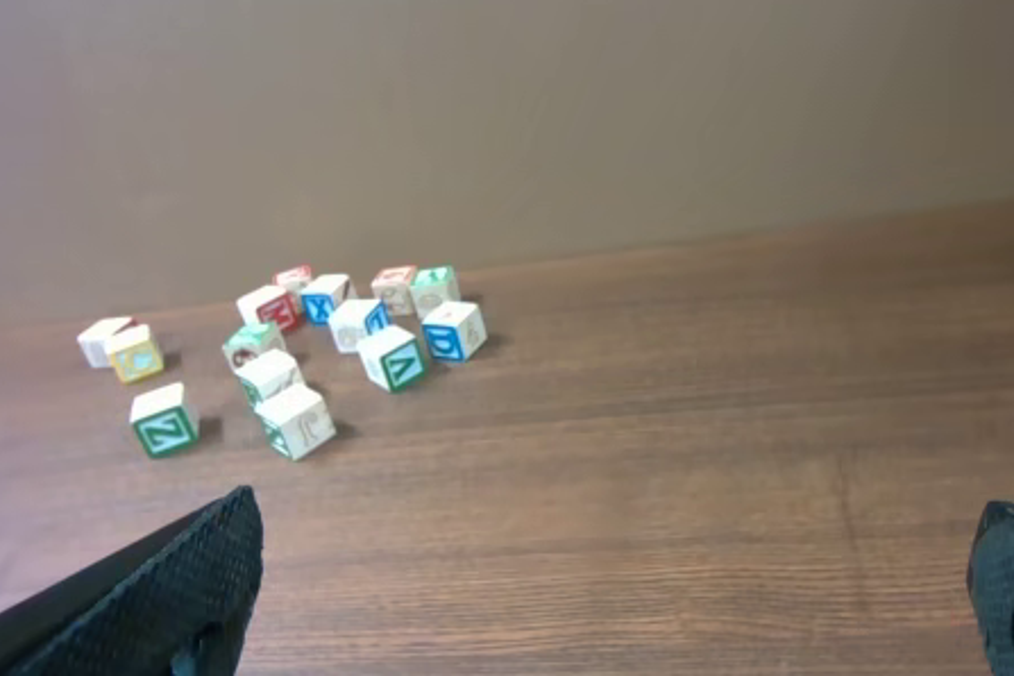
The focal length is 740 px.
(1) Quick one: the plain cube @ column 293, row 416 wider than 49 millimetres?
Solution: No.
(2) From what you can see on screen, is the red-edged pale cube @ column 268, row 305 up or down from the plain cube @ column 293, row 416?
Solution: Up.
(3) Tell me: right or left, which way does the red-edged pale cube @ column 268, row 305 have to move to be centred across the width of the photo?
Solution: Right.
